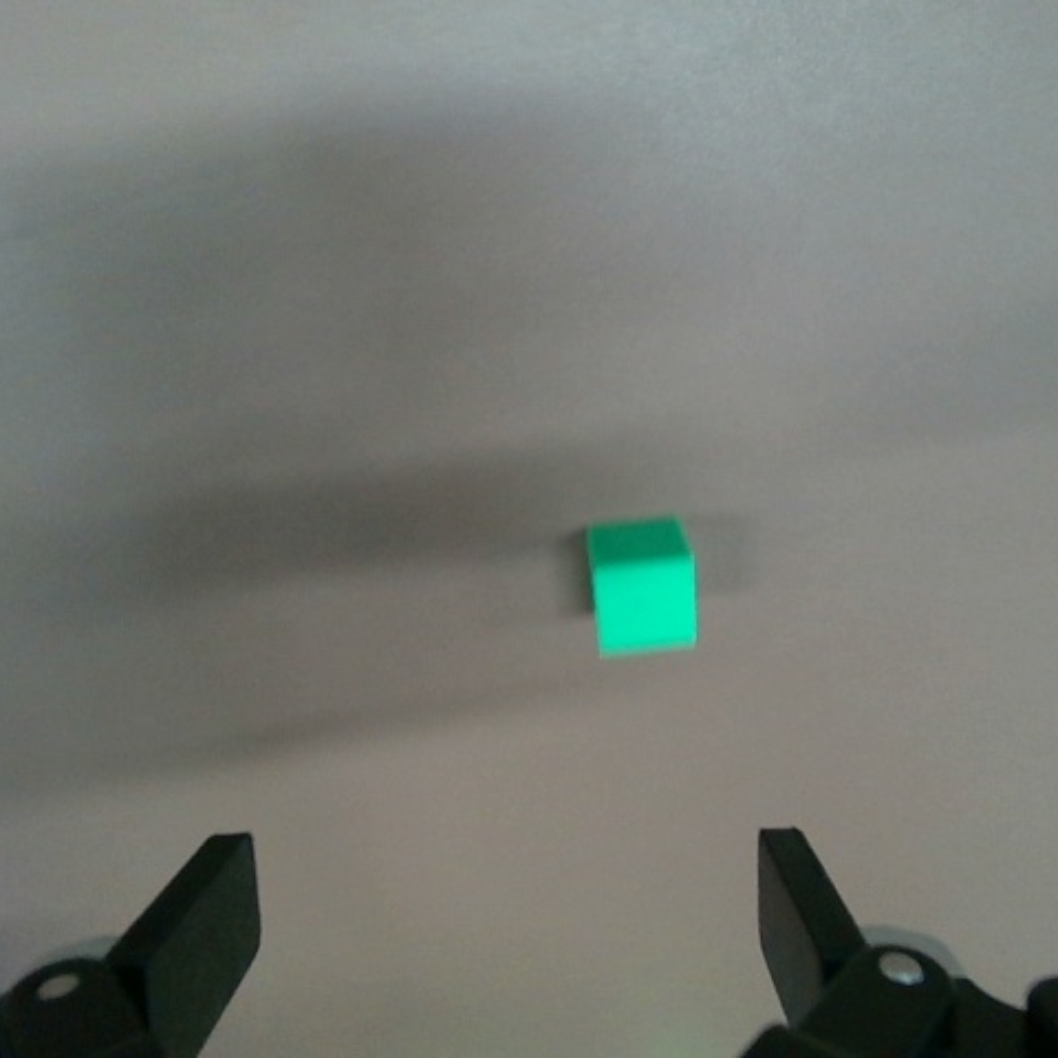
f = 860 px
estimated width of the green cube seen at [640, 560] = 1.4 inches
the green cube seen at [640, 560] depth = 11.9 inches
